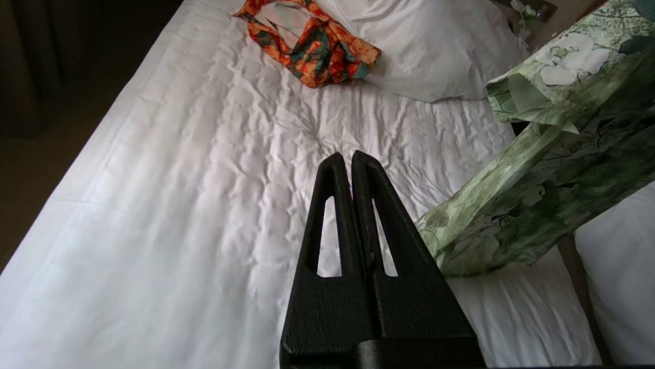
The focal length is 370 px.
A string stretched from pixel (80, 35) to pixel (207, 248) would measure 123 centimeters.
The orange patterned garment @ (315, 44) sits 102 centimeters from the camera.
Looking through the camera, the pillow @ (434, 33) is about 110 centimeters away.
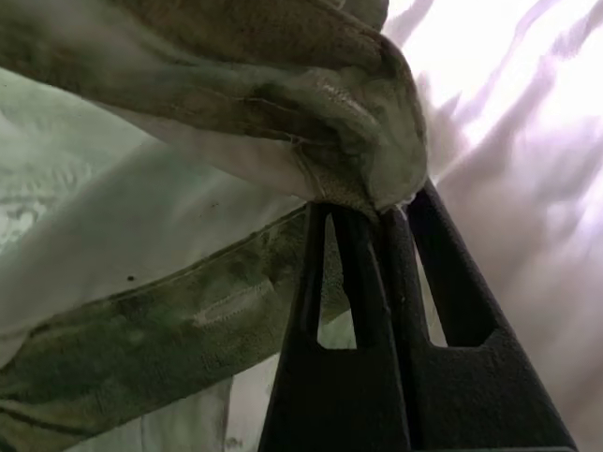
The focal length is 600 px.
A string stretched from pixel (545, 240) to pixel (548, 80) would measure 8 centimeters.
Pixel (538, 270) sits 28 centimeters from the camera.
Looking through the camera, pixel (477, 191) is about 30 centimeters away.
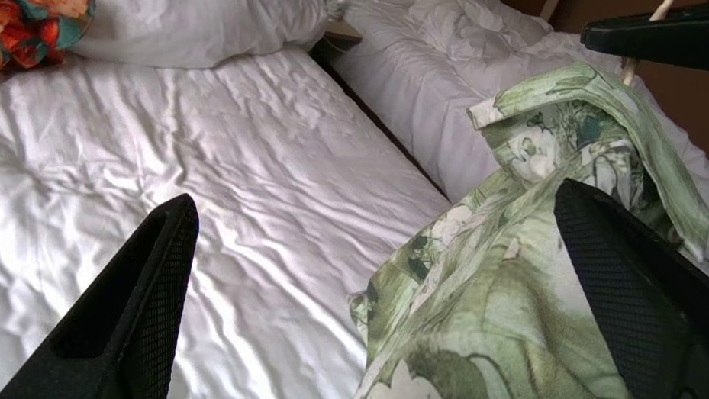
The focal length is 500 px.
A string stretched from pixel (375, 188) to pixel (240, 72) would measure 41 centimeters.
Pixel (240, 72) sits 104 centimeters from the camera.
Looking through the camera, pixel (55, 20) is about 73 centimeters away.
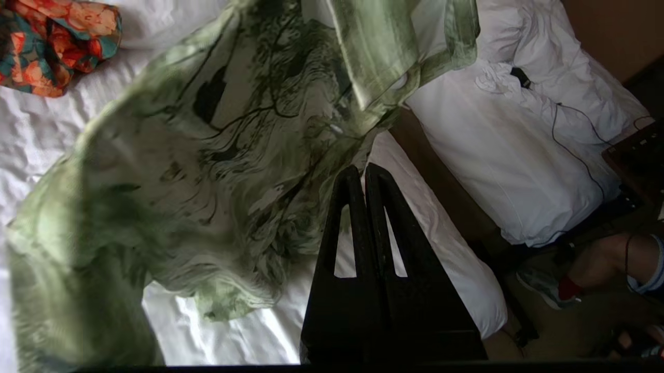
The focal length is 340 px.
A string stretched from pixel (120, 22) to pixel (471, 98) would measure 117 centimeters.
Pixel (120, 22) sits 74 centimeters from the camera.
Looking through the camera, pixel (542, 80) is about 135 centimeters away.
